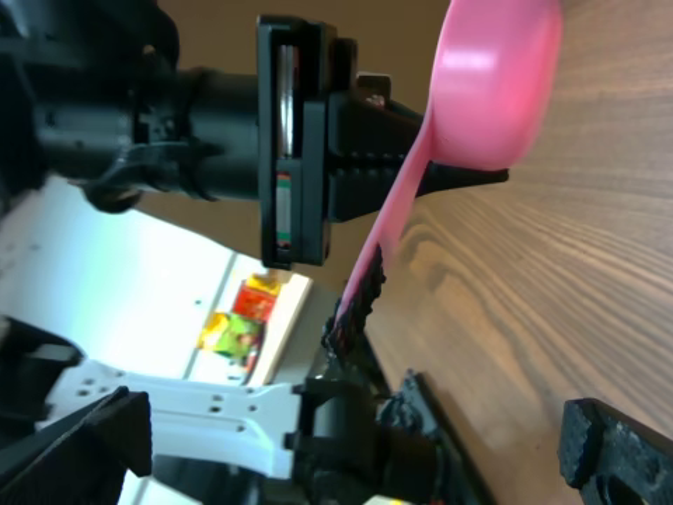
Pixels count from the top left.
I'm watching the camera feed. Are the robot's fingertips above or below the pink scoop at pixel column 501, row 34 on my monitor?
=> Below
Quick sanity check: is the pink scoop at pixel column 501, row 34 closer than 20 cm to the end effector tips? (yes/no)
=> Yes
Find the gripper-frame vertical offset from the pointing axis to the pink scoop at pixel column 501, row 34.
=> Up 7.4 cm
